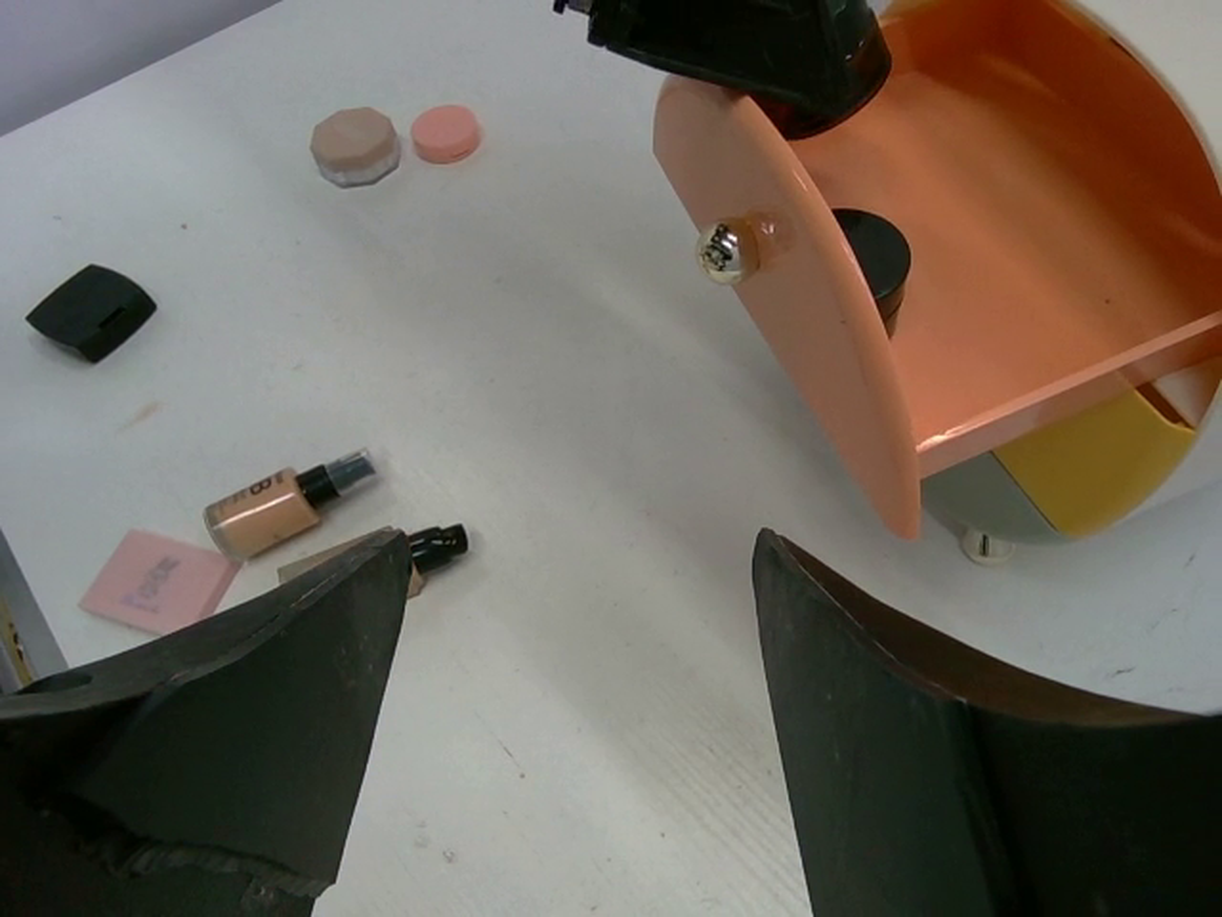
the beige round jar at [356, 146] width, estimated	6.8 cm.
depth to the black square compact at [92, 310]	52.5 cm.
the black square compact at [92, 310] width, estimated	6.6 cm.
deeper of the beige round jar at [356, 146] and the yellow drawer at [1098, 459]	The beige round jar.
